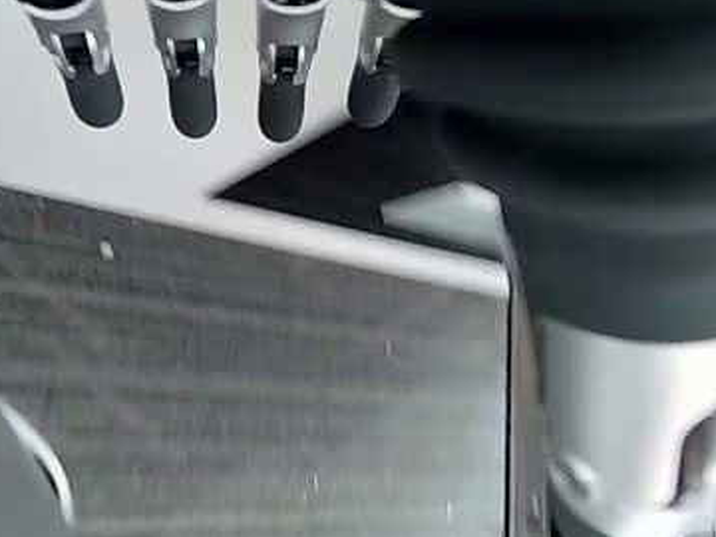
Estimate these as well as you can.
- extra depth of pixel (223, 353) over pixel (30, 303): 4.7 inches
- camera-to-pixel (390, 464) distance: 32.9 inches
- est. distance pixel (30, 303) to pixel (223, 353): 8.5 inches
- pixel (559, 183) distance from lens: 2.6 inches
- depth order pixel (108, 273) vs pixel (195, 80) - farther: Pixel (108, 273)
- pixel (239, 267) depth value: 28.6 inches
